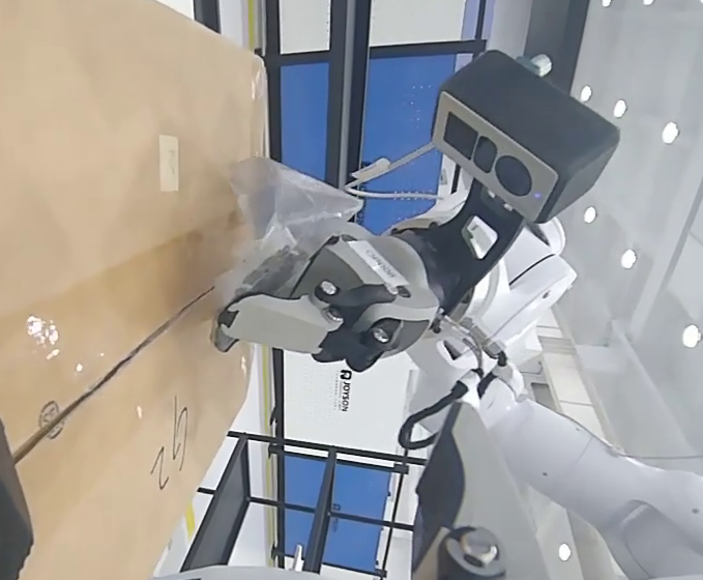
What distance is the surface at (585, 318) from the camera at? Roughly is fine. 540 cm.
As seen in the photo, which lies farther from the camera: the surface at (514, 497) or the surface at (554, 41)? The surface at (554, 41).
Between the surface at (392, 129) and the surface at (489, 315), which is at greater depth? The surface at (392, 129).
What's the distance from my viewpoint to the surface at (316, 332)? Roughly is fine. 23 cm.
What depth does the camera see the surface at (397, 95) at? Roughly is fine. 297 cm.
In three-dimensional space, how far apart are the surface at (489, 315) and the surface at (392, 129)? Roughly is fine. 285 cm.
